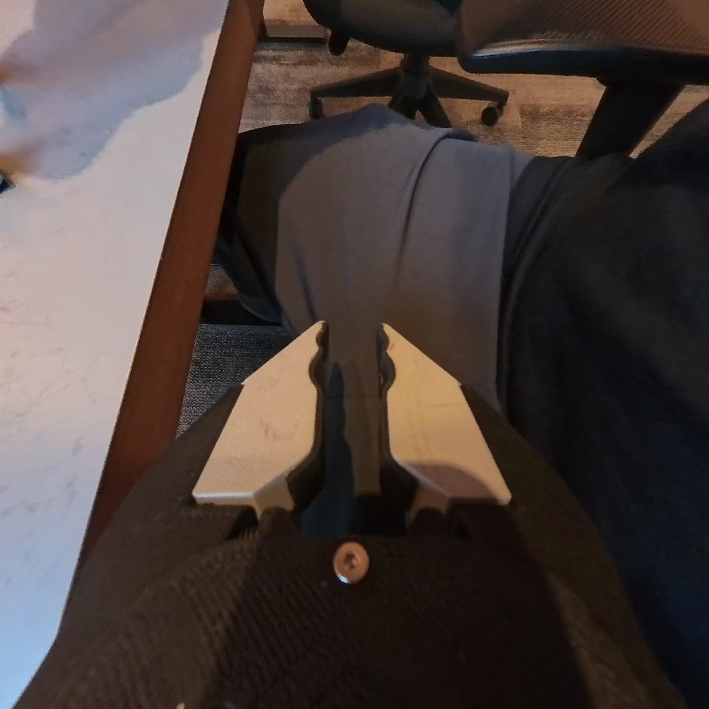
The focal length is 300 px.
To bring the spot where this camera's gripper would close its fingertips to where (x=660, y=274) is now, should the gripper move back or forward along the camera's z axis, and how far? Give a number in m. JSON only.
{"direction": "back", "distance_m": 0.037}

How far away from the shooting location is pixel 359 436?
17.3cm

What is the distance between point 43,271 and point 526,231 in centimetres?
24.8

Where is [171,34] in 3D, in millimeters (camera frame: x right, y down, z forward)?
(-91, -159, 148)

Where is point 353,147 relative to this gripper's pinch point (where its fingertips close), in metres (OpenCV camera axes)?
(0.000, -0.146, 0.080)

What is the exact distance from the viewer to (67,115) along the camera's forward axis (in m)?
0.132

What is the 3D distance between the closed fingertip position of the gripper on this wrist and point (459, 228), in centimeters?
11.2

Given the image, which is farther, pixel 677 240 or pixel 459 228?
pixel 459 228

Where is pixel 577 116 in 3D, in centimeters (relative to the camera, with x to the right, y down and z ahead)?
(79.6, -85.1, 106.3)

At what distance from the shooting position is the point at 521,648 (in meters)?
0.041

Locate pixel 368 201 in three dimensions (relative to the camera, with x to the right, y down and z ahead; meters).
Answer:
(0.010, -0.112, 0.217)

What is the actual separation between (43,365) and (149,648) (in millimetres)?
100

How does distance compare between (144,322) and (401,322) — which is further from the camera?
(401,322)

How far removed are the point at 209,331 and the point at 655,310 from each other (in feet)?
2.915

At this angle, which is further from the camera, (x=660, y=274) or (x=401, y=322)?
(x=401, y=322)

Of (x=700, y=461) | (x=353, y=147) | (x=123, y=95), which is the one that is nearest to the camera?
(x=700, y=461)

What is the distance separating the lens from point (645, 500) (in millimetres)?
100

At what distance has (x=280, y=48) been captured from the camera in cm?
116.4

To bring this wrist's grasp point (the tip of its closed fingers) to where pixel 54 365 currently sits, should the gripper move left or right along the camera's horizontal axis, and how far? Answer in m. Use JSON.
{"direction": "left", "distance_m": 0.098}

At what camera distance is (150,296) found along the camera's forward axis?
4.11 inches

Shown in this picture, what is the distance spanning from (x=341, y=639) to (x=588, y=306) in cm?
15.0

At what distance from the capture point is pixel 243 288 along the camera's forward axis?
9.00 inches

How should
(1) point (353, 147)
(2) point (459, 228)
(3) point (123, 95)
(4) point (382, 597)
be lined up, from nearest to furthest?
(4) point (382, 597) → (3) point (123, 95) → (2) point (459, 228) → (1) point (353, 147)

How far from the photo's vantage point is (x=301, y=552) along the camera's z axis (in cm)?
5.1

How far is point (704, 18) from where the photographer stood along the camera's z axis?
0.196 meters

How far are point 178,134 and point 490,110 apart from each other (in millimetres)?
1268

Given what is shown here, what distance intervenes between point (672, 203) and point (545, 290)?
6.4 cm
